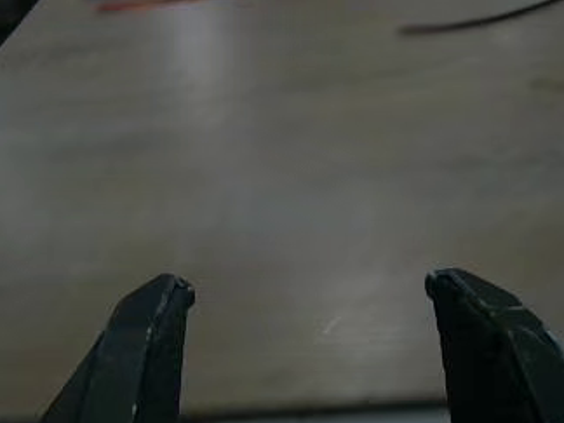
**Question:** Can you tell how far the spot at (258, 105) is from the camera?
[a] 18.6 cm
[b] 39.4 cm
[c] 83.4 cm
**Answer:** b

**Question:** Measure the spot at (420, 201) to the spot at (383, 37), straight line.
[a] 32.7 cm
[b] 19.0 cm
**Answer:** b

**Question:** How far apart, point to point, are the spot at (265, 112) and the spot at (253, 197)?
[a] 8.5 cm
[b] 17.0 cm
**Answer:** a

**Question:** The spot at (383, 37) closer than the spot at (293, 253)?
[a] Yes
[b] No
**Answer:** b

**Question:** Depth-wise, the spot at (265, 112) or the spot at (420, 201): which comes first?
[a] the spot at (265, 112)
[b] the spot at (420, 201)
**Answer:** b

